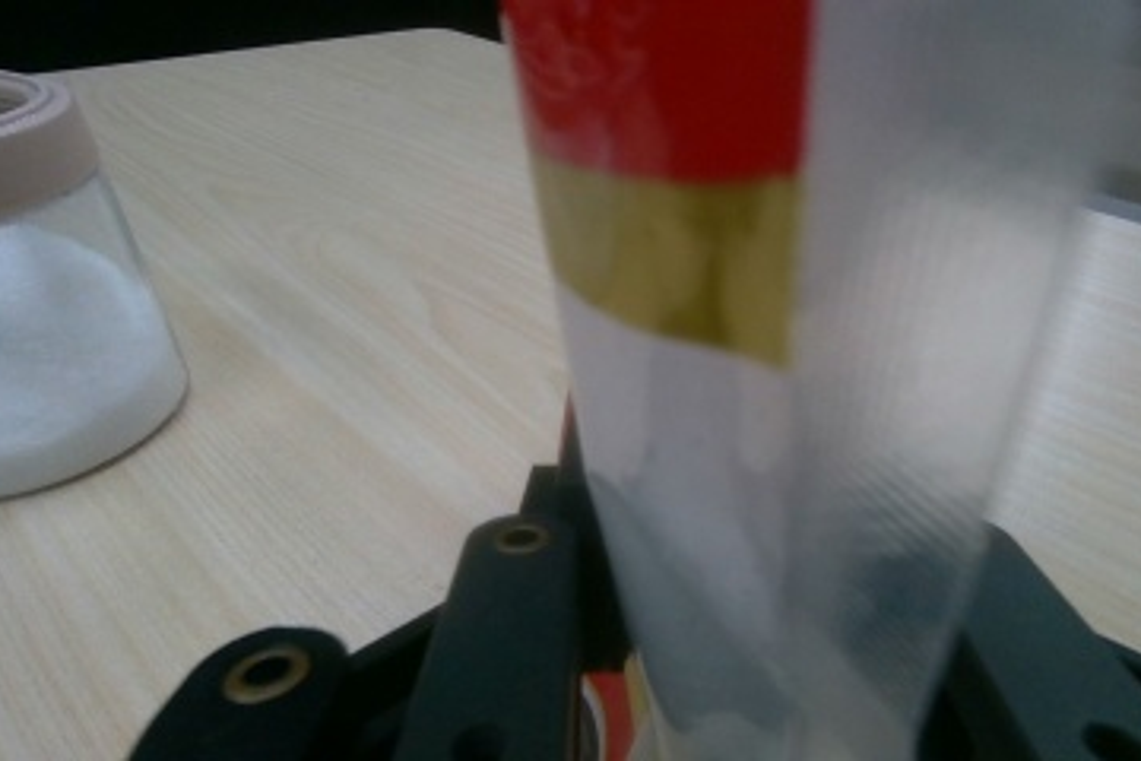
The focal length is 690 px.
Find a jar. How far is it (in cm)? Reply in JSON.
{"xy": [42, 347], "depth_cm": 17.4}
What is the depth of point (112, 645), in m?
0.156
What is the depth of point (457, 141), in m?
0.431
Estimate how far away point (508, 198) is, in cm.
36.6
